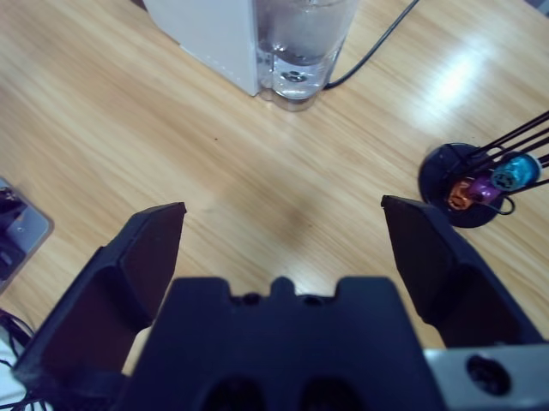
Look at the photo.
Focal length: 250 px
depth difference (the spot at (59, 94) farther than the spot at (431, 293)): 238 millimeters.
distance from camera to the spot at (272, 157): 320 millimeters.
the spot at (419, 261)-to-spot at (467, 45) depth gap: 273 millimeters.
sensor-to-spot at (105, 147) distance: 311 millimeters.
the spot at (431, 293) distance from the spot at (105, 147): 367 millimeters.
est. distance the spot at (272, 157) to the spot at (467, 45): 336 millimeters.
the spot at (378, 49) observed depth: 355 millimeters.
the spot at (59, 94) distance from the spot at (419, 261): 441 millimeters.
